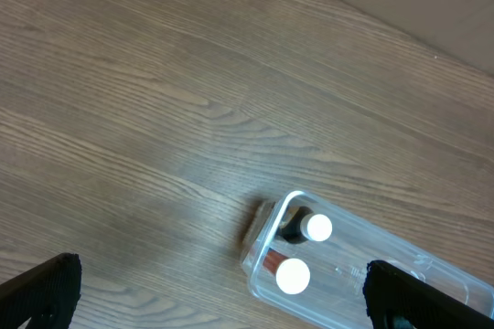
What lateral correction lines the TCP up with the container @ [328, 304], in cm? 15.9 centimeters to the right
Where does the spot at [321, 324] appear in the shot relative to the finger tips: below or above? below
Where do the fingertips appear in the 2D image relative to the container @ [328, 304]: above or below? above
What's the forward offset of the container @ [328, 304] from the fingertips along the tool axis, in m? 0.233 meters
